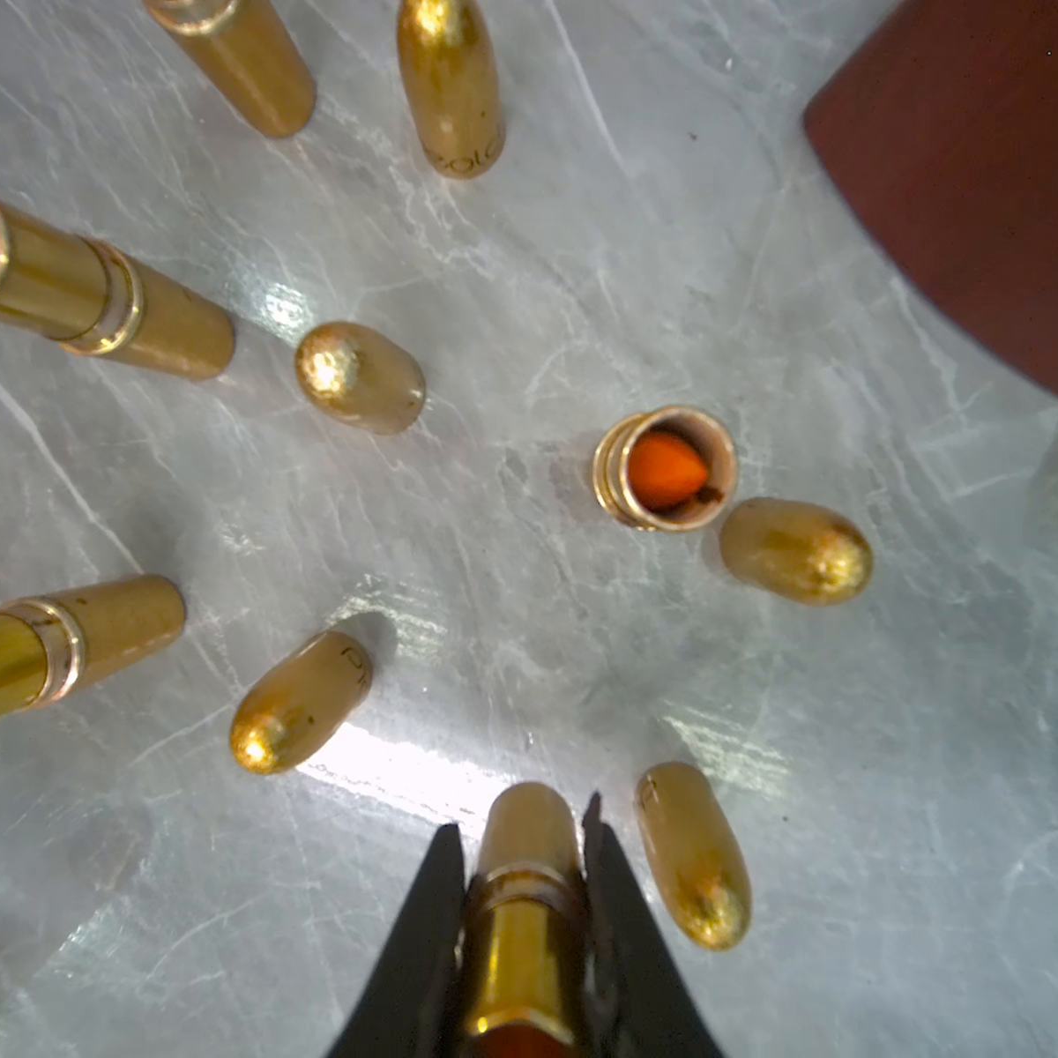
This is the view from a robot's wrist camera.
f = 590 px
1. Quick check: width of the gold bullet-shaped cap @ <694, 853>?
Approximately 18 mm
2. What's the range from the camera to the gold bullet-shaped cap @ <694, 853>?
Approximately 114 mm
